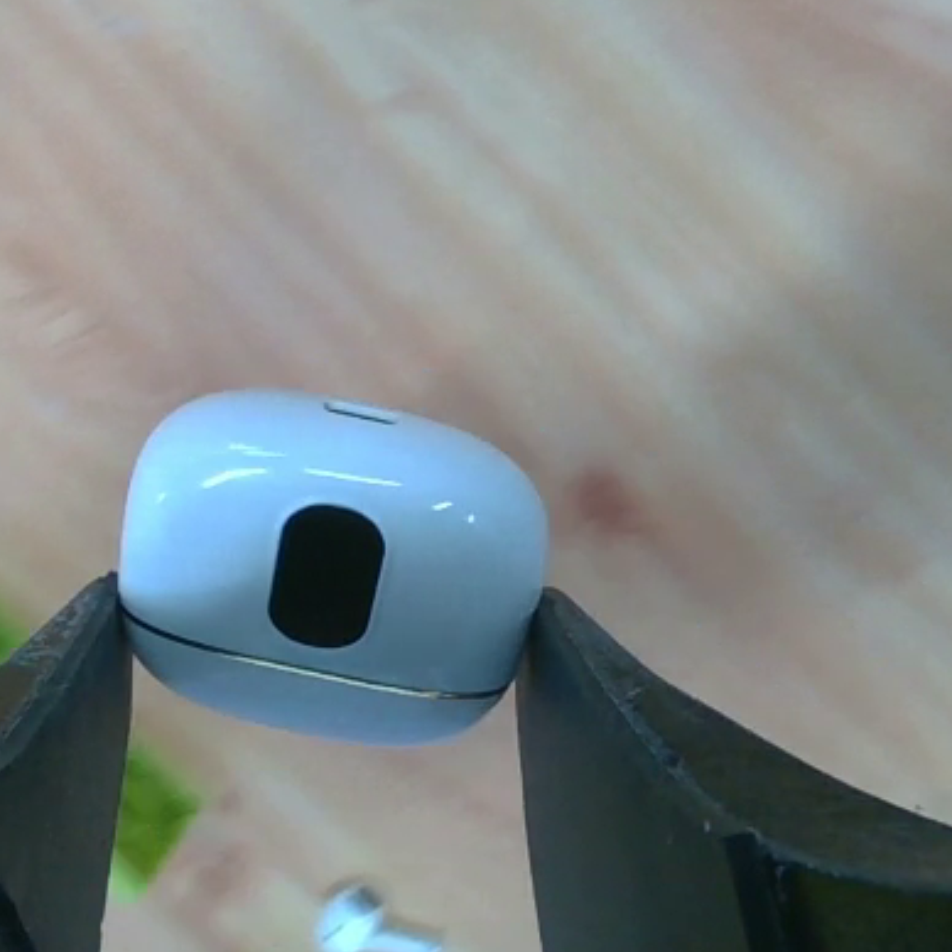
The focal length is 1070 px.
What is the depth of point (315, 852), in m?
0.283
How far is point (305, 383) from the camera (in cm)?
21.4
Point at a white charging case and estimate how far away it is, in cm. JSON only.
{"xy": [334, 526], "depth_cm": 12.2}
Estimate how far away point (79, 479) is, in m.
0.249
